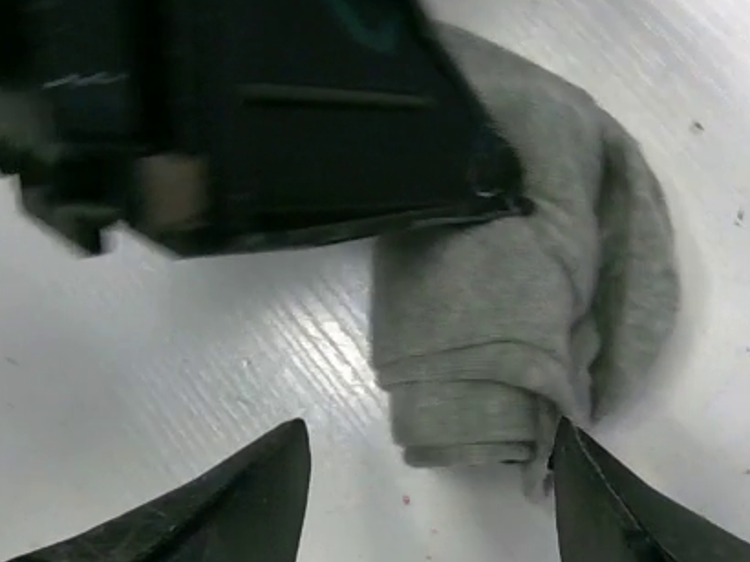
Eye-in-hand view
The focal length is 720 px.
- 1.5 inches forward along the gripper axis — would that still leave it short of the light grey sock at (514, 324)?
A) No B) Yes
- A) No
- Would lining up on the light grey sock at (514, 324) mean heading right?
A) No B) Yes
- B) Yes
